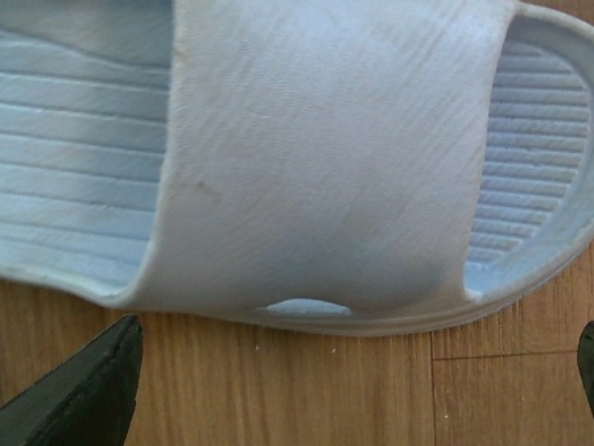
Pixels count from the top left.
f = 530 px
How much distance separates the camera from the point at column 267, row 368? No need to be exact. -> Around 6 inches.
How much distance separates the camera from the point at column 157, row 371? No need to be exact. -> Around 6 inches.
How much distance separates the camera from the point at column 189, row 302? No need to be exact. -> Around 5 inches.
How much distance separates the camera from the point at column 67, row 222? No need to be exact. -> Around 6 inches.
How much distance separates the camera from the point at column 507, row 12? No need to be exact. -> Around 5 inches.
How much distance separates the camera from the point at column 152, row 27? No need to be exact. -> Around 6 inches.
